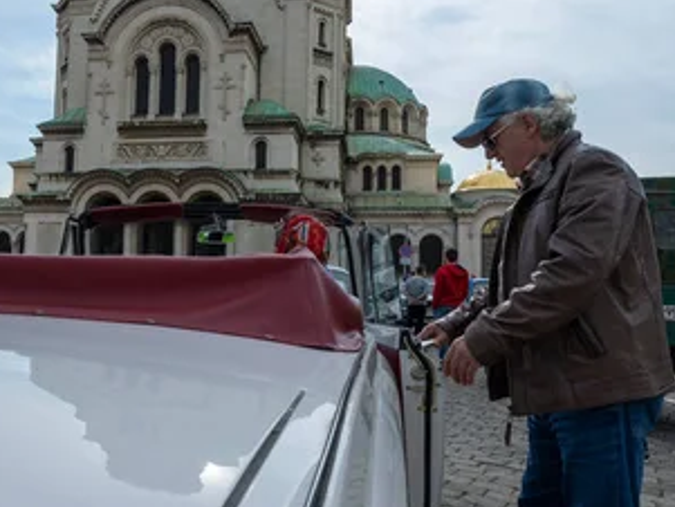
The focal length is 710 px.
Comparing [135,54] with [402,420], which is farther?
[135,54]

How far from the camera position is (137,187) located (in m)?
27.8

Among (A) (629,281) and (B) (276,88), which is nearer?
(A) (629,281)

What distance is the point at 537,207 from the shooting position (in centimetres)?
240

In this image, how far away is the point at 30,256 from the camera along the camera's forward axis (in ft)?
6.82

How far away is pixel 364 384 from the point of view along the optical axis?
183 cm

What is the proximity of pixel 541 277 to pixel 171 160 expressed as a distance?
90.9 ft

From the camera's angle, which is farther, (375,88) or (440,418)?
(375,88)

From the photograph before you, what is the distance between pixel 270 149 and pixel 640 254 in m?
26.7

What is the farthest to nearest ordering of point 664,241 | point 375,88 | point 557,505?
point 375,88
point 664,241
point 557,505

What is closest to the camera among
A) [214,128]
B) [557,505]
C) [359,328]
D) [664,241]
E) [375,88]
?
[359,328]

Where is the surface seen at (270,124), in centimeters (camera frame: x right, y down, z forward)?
(-277, -522, 2830)

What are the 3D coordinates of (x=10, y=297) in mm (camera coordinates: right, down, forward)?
(-993, 134, 2029)

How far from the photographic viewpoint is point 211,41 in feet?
93.0

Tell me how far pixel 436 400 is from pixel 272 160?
26.1 meters

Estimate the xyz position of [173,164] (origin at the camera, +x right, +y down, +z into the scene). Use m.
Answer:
(-6.75, -3.66, 28.32)

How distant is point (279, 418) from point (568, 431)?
1345 mm

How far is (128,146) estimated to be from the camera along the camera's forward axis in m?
28.8

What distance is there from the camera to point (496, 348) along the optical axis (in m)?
2.20

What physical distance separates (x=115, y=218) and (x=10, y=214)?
125ft

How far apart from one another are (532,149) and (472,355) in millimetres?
752

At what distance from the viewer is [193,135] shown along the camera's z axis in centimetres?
2860

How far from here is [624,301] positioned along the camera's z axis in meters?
2.28
